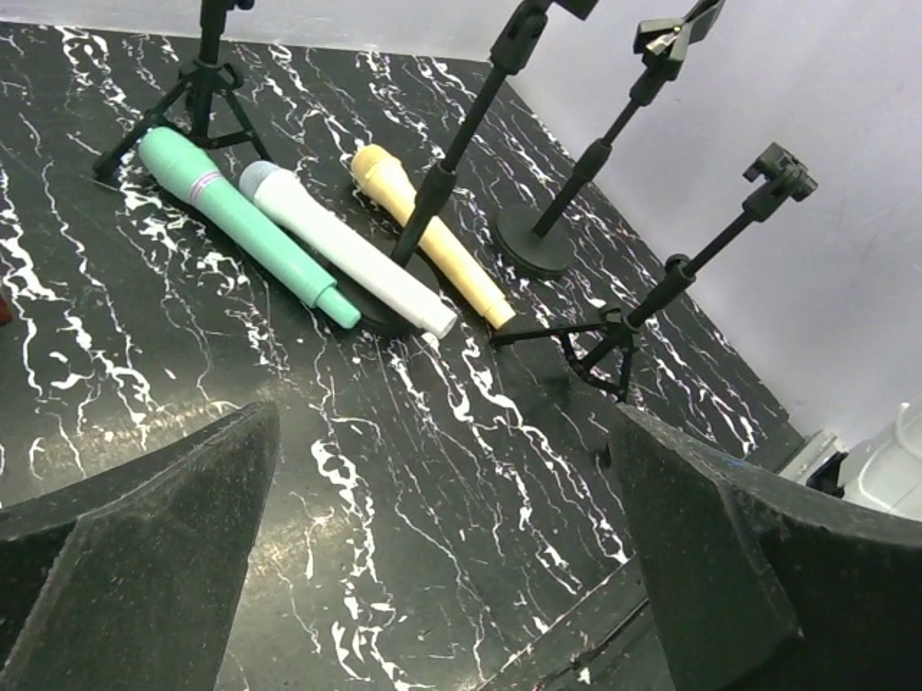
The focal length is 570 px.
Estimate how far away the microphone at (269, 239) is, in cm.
47.5
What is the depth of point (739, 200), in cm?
70.8
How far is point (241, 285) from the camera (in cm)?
47.1
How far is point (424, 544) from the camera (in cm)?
41.1
